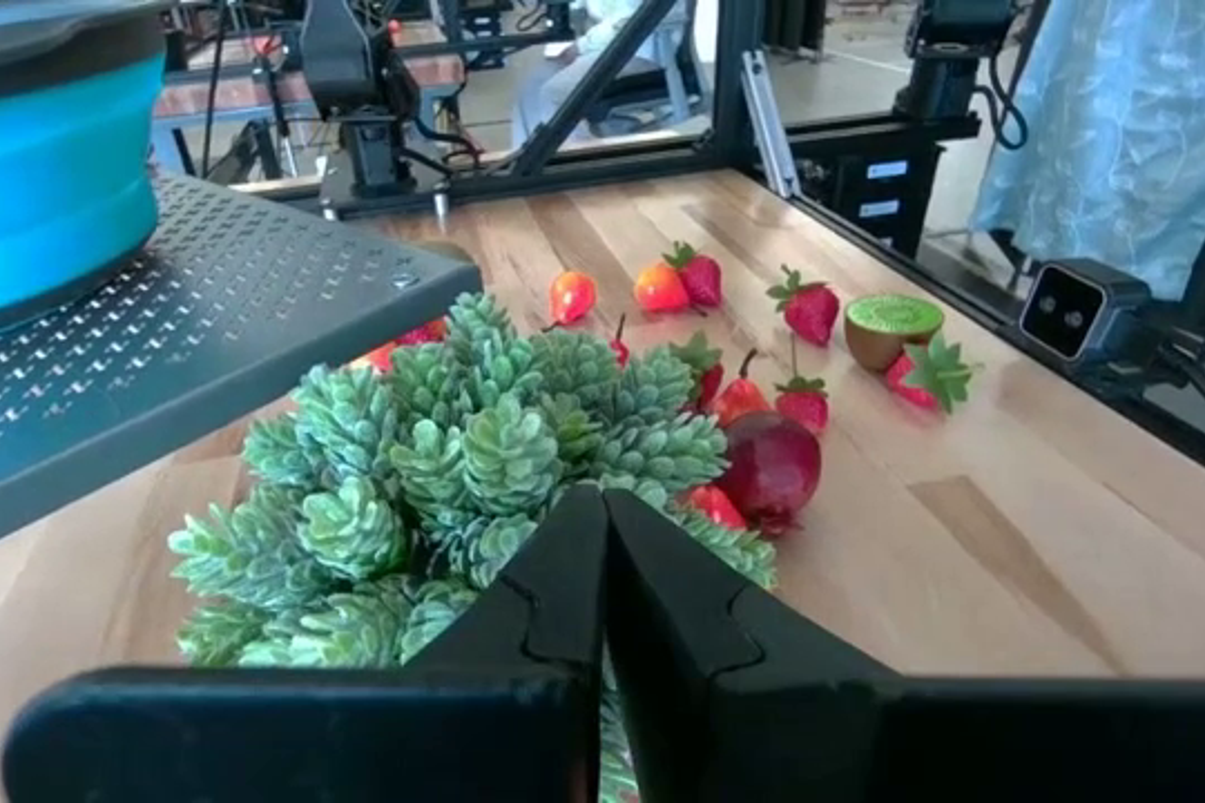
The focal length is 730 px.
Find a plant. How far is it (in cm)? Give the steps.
Position in the image: (420, 465)
Opposite edges: (170, 536), (713, 420)
Apparent span = √((713 − 170)² + (536 − 420)²) = 555 px
Real span ≈ 12.8 cm
Distance from the camera = focal length × real span ÷ apparent span = 730 × 12.8 ÷ 555 = 16.8 cm
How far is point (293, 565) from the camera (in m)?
0.16
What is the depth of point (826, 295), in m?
0.47
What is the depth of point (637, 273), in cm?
59.7
